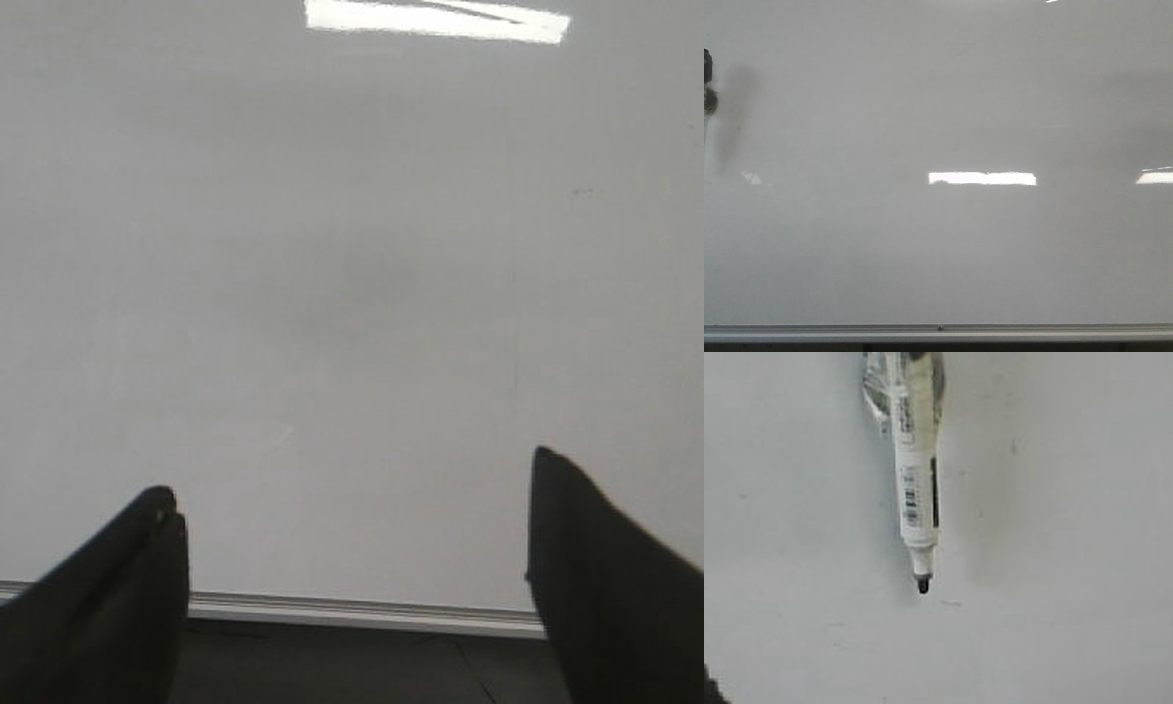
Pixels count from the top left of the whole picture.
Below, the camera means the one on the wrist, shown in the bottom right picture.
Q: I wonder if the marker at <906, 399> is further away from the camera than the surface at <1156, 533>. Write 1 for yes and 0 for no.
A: 0
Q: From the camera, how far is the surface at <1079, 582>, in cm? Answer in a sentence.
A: Judging by eye, the surface at <1079, 582> is 34.5 cm from the camera.
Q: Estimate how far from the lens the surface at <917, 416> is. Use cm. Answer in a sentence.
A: The photo places the surface at <917, 416> at a depth of 28.5 cm.
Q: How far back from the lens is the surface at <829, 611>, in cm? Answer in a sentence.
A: In this image, the depth of the surface at <829, 611> is roughly 34.0 cm.
